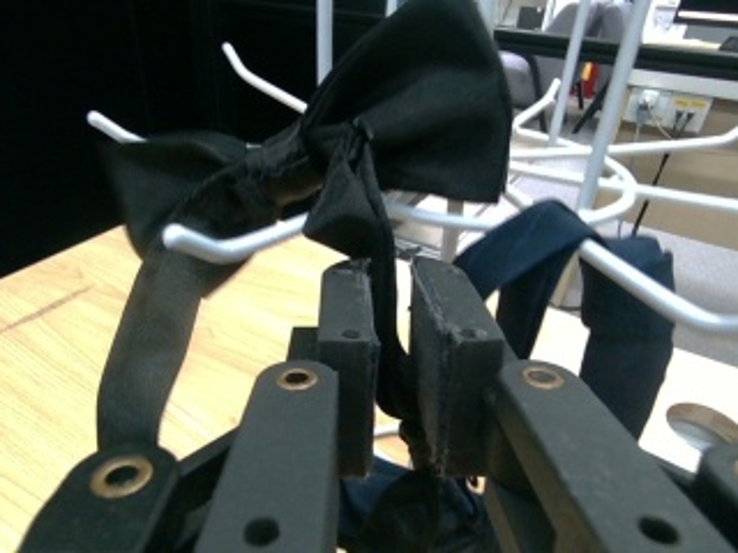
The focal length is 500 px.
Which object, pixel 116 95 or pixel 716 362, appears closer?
pixel 716 362

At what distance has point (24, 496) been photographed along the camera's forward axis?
0.263 meters

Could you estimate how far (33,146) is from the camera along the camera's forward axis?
3.349 feet

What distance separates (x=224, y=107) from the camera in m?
1.349

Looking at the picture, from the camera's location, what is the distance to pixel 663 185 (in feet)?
4.177

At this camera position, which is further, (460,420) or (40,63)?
(40,63)

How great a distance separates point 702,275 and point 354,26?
1504 millimetres

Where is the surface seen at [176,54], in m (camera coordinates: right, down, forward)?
(-0.494, -0.572, 1.262)

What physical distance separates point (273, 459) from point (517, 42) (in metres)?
1.082

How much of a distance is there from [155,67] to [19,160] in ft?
1.321

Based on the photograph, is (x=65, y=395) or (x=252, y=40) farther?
(x=252, y=40)

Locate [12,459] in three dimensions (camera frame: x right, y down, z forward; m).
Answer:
(-0.206, 0.106, 0.281)

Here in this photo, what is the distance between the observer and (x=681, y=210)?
1.285m

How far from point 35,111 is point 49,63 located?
103mm

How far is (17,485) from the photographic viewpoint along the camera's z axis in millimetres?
267

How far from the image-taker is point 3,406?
311 millimetres

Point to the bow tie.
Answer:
(404, 109)

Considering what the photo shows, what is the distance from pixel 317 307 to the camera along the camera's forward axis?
1.385 feet
